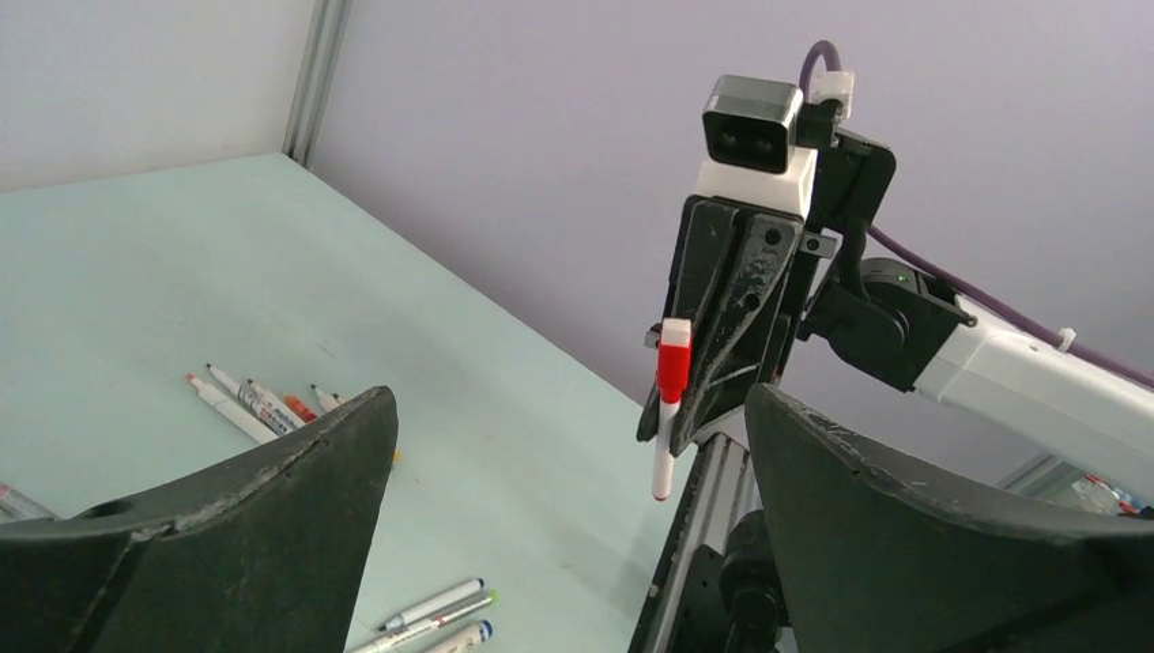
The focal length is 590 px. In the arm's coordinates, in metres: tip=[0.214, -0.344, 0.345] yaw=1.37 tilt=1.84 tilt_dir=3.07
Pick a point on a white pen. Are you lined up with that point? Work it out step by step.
White pen: at (246, 422)
Going straight down, the gripper lands: below the picture
Gap right in the picture ≈ -0.137 m
Gap up in the picture ≈ 0.236 m
Picture right, in the arm's axes = (cos(yaw), sin(yaw)) = (cos(1.37), sin(1.37)) = (0.199, 0.980)
Picture up, in the arm's axes = (-sin(yaw), cos(yaw)) = (-0.980, 0.199)
Move = gap right * picture right + gap up * picture up = -0.137 * (0.199, 0.980) + 0.236 * (-0.980, 0.199) = (-0.259, -0.087) m
Target = tip + move = (0.214, -0.344) + (-0.259, -0.087) = (-0.045, -0.431) m
Length of the move = sqrt((-0.259)^2 + (-0.087)^2) = 0.273 m
Lined up (within 0.02 m)? 0.273 >= 0.02, so no
